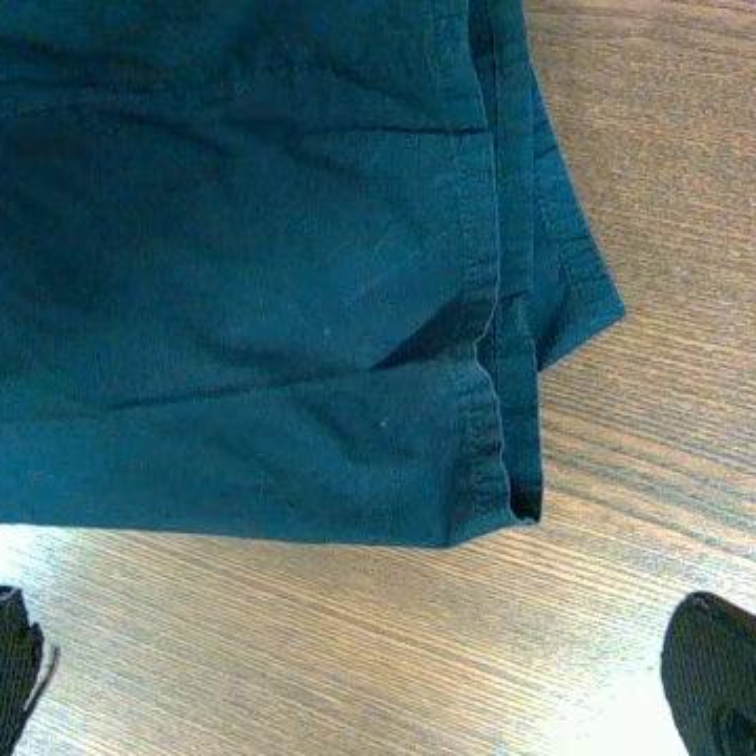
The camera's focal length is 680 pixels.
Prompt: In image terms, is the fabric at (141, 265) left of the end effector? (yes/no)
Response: Yes.

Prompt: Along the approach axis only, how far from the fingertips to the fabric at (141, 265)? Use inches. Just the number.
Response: 8.1

